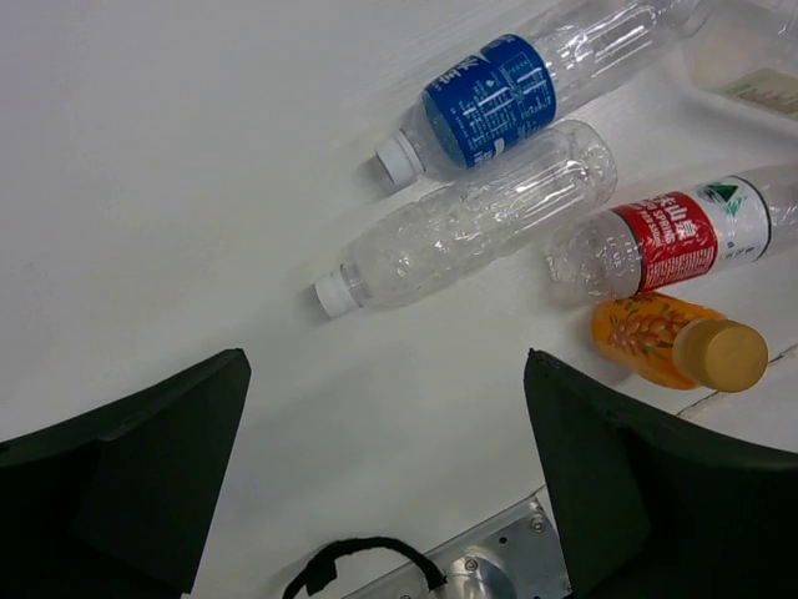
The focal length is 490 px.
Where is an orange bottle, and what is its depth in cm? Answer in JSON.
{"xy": [680, 343], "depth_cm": 28.9}
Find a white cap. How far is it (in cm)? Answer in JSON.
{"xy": [403, 165], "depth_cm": 34.9}
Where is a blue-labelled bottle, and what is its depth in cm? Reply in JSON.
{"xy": [586, 46], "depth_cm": 35.1}
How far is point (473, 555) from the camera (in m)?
0.38
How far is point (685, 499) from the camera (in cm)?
6.5
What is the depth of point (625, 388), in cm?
38.3
